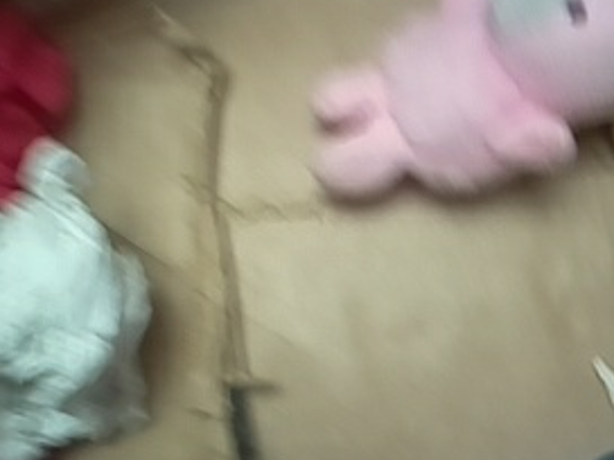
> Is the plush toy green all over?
No, its body is pink.
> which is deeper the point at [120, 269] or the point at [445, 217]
The point at [445, 217]
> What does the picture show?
A blurry view of a tan surface with a pink plush toy at the upper right, crumpled pale and red material at the left, and a long brown line running down between them.
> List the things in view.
Pink plush toy, crumpled pale material, red material, long brown line, dark object at the bottom, small white object, tan surface.
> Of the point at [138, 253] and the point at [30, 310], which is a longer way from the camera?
The point at [138, 253]
